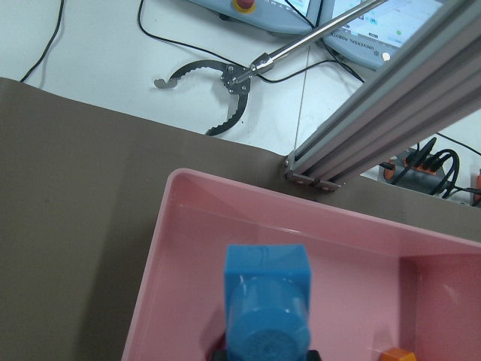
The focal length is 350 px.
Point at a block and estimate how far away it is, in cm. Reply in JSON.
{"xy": [267, 308], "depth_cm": 14.5}
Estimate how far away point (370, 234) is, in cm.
35.6
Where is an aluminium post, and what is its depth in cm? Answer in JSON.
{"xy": [376, 128], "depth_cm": 27.0}
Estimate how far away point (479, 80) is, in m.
0.20
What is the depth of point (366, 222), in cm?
32.3
